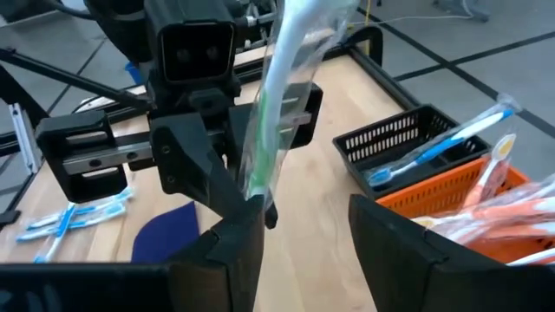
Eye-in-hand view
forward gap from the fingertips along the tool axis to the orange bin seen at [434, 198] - 183 mm
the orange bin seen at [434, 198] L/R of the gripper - right
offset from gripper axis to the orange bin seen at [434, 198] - 164 mm to the right and 97 mm down
